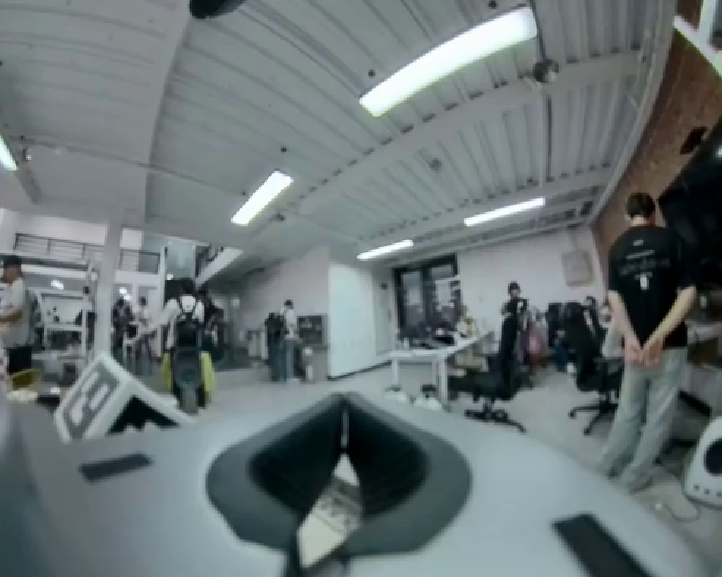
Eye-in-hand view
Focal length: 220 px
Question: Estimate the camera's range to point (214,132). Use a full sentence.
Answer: Looking through the camera, point (214,132) is about 1.57 m away.

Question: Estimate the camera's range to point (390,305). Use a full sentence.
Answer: Looking through the camera, point (390,305) is about 5.71 m away.

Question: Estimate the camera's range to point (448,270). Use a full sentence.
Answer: Looking through the camera, point (448,270) is about 4.96 m away.

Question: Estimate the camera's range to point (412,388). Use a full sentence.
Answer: Looking through the camera, point (412,388) is about 3.11 m away.

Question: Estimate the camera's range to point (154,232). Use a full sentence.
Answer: Looking through the camera, point (154,232) is about 2.65 m away.

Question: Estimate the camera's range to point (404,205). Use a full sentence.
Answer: Looking through the camera, point (404,205) is about 3.38 m away.

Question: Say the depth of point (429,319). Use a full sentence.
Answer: The estimated depth of point (429,319) from the camera is 5.09 m.

